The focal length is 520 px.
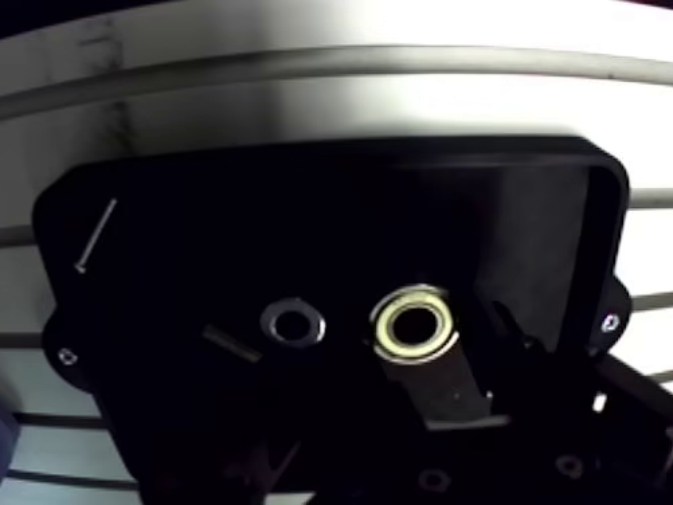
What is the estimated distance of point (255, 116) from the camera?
0.513 feet

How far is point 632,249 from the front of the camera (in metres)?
0.186

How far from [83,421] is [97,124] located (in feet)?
0.492

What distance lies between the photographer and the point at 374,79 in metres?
0.153

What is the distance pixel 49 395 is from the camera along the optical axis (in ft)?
0.686

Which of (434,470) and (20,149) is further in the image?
(20,149)

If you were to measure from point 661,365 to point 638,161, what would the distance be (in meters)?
0.115

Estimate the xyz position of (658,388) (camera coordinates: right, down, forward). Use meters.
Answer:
(0.084, 0.035, 0.111)

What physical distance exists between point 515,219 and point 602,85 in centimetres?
5.8

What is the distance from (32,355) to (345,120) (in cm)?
16.8

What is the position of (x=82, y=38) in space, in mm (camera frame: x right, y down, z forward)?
(-80, -69, 140)

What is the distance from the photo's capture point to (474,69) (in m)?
0.156

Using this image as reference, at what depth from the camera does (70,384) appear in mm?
193

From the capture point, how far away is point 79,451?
228 mm

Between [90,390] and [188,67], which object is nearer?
[188,67]

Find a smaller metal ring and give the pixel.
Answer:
(293,321)

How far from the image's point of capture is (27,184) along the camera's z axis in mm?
161
